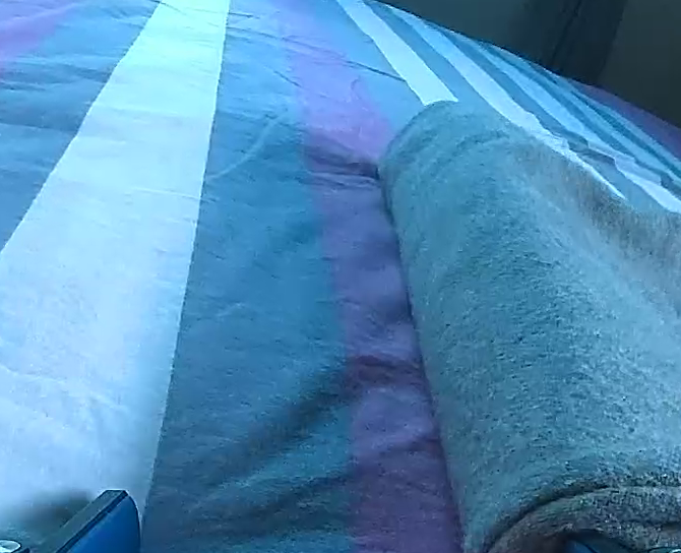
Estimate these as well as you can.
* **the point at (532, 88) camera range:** 0.953 metres
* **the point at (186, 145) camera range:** 0.321 metres
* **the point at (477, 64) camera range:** 0.935 metres
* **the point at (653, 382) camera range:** 0.157 metres
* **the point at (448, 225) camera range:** 0.236 metres
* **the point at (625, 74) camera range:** 2.030 metres
